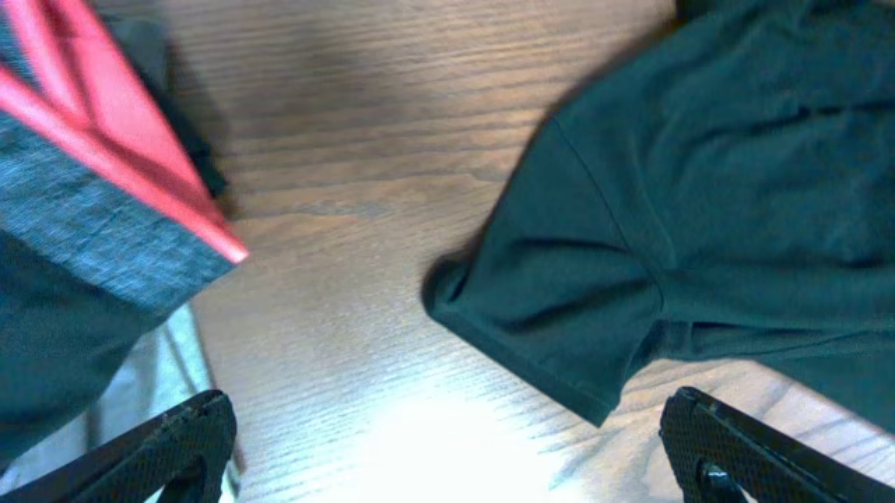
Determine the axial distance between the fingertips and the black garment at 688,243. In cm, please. 22.4
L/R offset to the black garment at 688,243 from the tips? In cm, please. right: 17.1
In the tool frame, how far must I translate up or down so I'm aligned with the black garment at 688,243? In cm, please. down: 6.5
